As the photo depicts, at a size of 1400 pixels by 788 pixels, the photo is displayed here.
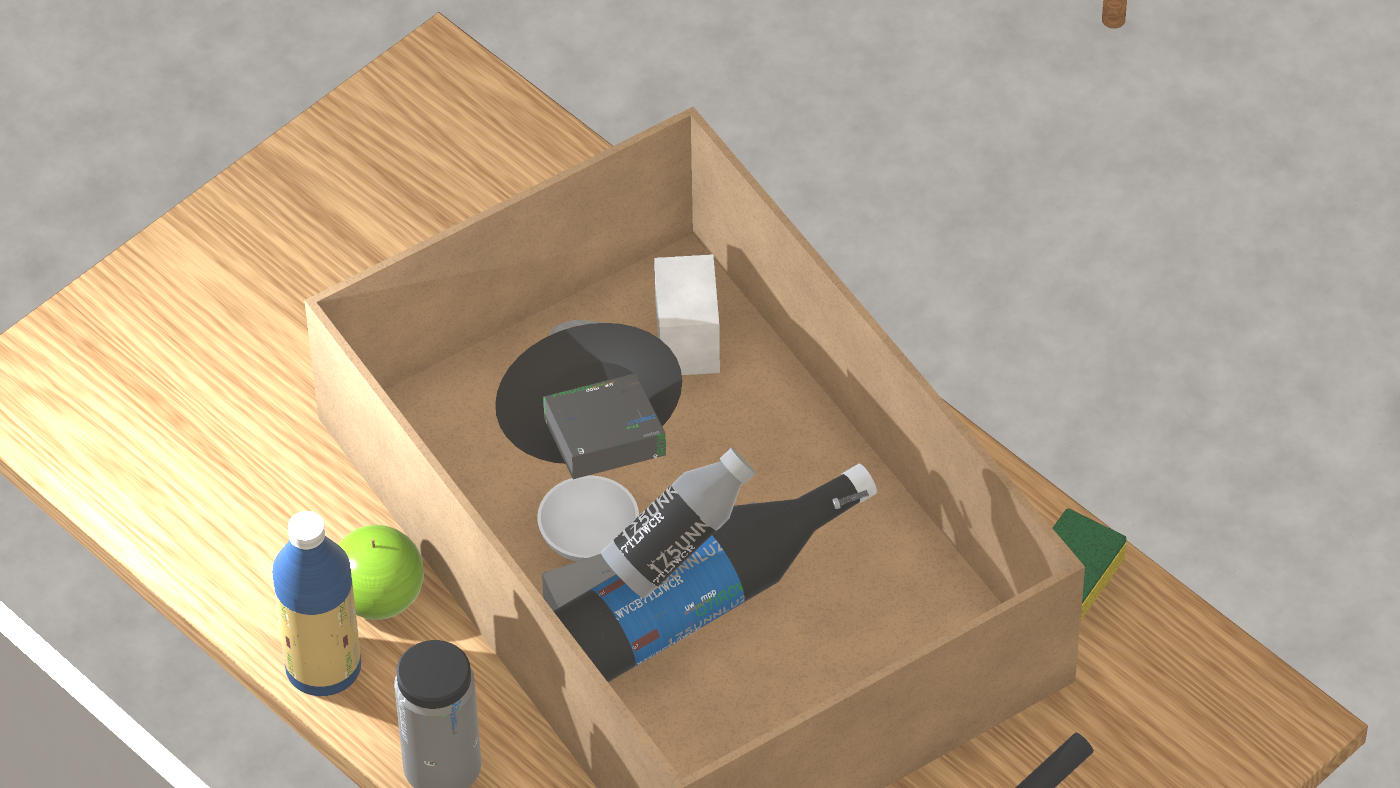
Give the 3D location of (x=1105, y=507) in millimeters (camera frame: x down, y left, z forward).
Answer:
(125, -446, 5565)

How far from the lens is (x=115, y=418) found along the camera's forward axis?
4.51 meters

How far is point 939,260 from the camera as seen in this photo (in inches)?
227.47

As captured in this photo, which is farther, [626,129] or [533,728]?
[626,129]

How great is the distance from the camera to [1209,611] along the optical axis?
14.344 ft

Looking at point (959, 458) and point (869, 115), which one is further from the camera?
point (869, 115)

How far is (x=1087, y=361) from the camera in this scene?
5.69 meters

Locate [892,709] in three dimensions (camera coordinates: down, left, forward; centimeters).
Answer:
(26.1, -15.9, 417.7)

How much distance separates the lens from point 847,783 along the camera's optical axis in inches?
166.25

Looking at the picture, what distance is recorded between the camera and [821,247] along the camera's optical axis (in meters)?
5.79

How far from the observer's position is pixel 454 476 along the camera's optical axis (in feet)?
14.65

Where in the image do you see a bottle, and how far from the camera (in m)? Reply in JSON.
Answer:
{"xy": [705, 578], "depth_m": 4.277}

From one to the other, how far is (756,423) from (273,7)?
1696mm

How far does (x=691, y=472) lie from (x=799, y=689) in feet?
0.75

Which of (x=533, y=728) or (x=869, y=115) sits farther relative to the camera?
(x=869, y=115)

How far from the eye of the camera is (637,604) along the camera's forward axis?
13.986ft

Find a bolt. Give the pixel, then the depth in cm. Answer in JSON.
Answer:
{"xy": [849, 498], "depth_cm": 432.8}

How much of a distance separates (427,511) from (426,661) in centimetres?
20.7

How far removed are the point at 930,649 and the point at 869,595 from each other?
24.3cm
